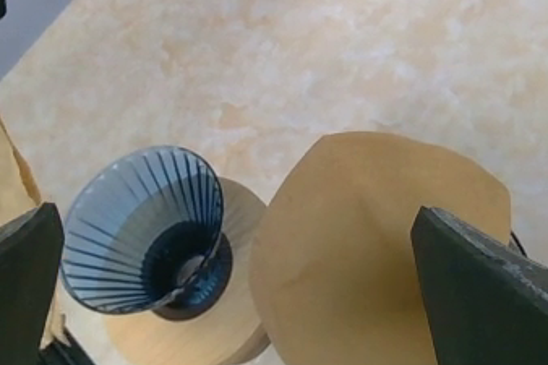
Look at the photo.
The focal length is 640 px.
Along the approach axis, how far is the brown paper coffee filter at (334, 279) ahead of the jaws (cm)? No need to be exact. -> 4
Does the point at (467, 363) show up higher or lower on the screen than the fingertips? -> lower
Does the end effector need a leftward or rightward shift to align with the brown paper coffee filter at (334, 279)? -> right
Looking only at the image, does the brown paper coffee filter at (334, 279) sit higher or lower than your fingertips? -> lower
